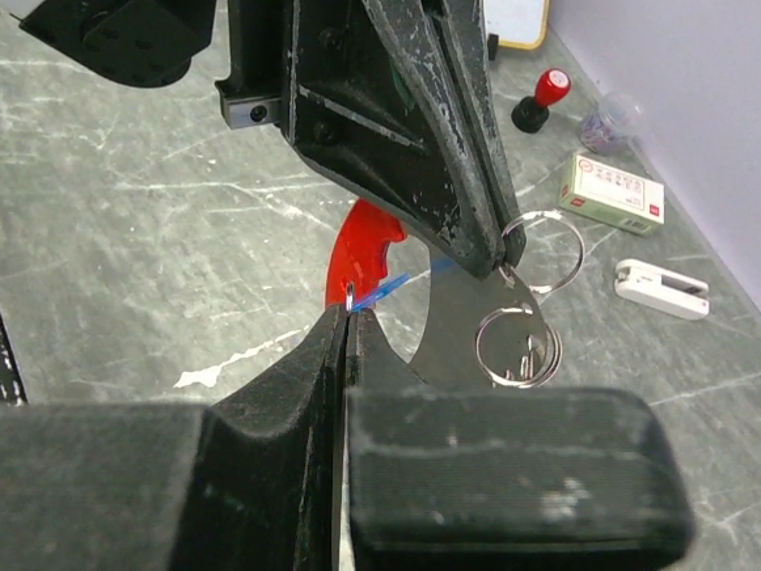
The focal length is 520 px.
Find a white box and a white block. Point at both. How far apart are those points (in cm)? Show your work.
White box: pixel (611, 193), depth ~ 56.9 cm
White block: pixel (662, 288), depth ~ 54.5 cm
Difference in the image plane ~ 11.3 cm
Depth difference = 56.9 - 54.5 = 2.4 cm
Straight-line distance = sqrt(difference in the image plane**2 + depth difference**2) = sqrt(11.3**2 + 2.4**2) = 11.6 cm
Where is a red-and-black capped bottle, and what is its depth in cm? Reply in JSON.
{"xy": [544, 98], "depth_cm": 58.0}
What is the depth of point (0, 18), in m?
0.522
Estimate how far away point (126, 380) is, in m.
0.419
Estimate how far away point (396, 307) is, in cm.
49.8
